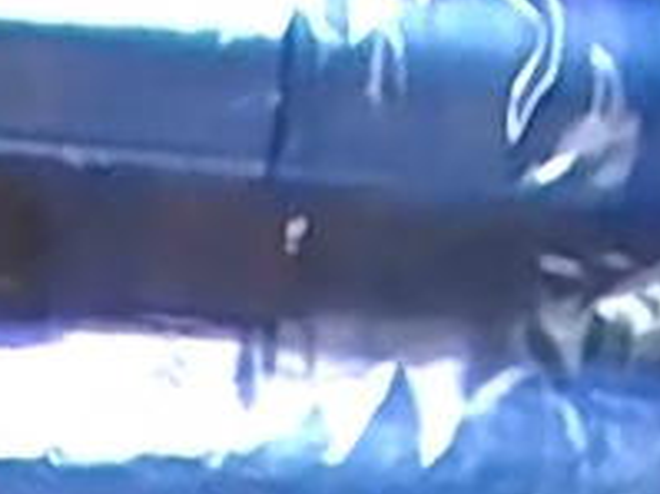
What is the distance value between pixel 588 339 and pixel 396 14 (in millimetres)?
348

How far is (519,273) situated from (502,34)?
0.746ft

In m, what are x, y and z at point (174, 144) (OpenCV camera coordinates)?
(-0.142, -0.093, 1.894)

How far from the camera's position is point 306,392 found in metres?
1.721

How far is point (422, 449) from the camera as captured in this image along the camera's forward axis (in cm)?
181.0

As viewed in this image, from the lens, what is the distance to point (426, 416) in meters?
1.792

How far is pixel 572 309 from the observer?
73.09 inches

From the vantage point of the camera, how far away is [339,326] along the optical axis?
5.634ft

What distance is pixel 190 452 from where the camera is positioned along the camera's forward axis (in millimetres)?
1696

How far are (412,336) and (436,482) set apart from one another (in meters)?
0.157

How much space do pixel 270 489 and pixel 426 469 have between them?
14.1 cm

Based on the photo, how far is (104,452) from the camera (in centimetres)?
173.8

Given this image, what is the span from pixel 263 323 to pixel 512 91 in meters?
0.286

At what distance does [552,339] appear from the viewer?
1.837 m

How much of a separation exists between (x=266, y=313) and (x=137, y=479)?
0.183 m

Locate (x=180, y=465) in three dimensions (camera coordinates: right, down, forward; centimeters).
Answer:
(-12.2, 17.9, 169.0)

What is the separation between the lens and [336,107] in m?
1.782

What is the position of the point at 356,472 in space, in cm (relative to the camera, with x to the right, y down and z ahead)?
(2.3, 19.1, 175.7)
